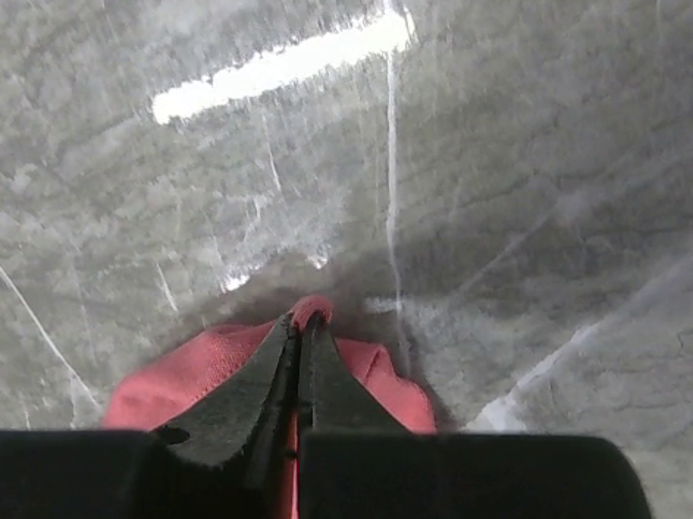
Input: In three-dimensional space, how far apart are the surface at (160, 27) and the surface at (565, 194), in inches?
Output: 4.2 in
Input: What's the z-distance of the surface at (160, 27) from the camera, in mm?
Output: 144 mm
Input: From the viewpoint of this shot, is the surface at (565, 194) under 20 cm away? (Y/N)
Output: Y
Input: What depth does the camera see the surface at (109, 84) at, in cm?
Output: 15.5 cm
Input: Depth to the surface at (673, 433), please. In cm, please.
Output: 15.0 cm
